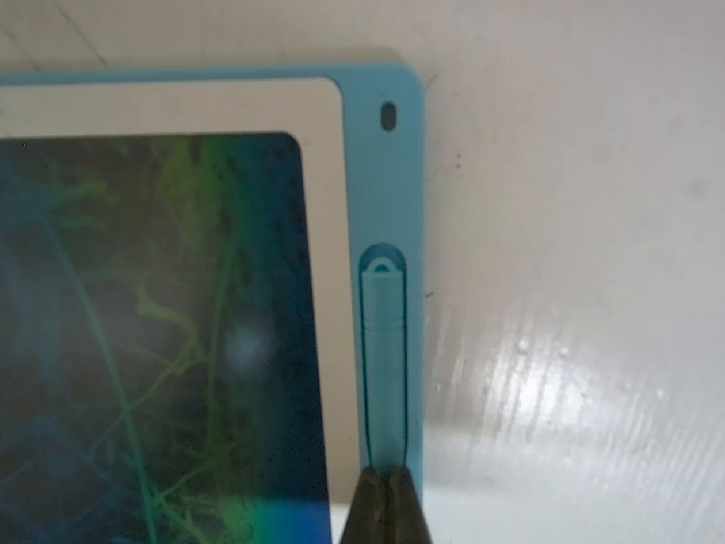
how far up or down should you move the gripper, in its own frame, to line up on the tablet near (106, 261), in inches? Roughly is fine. up by 2 inches
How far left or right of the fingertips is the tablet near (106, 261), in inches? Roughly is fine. left by 2 inches
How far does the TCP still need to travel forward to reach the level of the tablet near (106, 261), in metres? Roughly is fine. 0.01 metres
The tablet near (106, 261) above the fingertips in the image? yes
